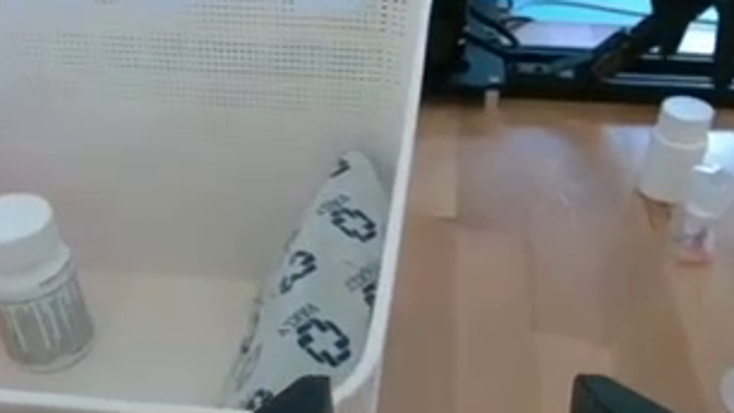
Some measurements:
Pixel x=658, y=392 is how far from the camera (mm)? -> Approximately 448 millimetres.
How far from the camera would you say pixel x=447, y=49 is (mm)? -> Approximately 714 millimetres.
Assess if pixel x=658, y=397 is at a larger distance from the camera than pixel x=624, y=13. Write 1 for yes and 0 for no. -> 0
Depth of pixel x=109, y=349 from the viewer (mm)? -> Approximately 447 millimetres.
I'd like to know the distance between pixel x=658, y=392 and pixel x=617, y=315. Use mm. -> Approximately 66 millimetres.
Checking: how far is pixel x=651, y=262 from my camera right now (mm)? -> Approximately 546 millimetres.
